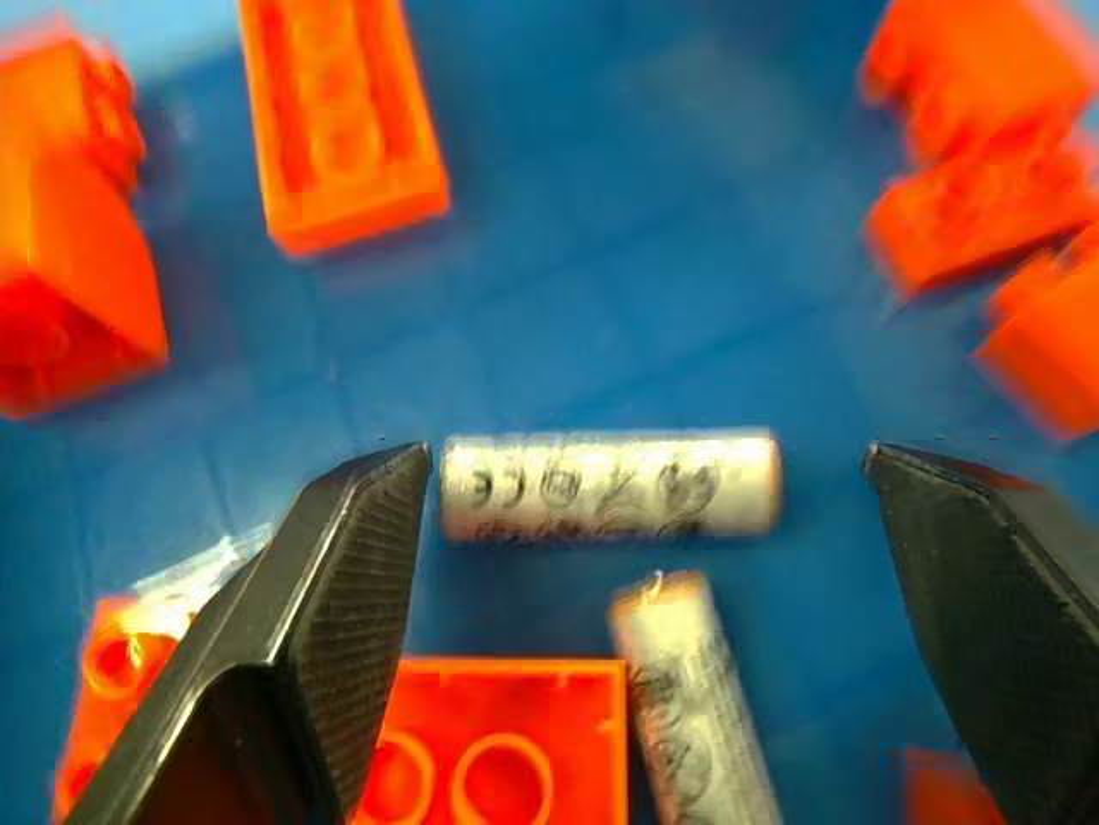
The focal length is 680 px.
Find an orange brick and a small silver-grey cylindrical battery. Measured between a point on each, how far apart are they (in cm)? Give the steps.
Orange brick: pixel (500, 738), depth ≈ 9.0 cm
Small silver-grey cylindrical battery: pixel (608, 485), depth ≈ 10.3 cm
Difference in the image plane ≈ 3.6 cm
Depth difference = 10.3 - 9.0 = 1.3 cm
Distance = √(difference in the image plane² + depth difference²) = √(3.6² + 1.3²) = 3.8 cm
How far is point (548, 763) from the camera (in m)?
0.089
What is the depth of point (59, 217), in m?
0.108
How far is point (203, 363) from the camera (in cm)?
12.5
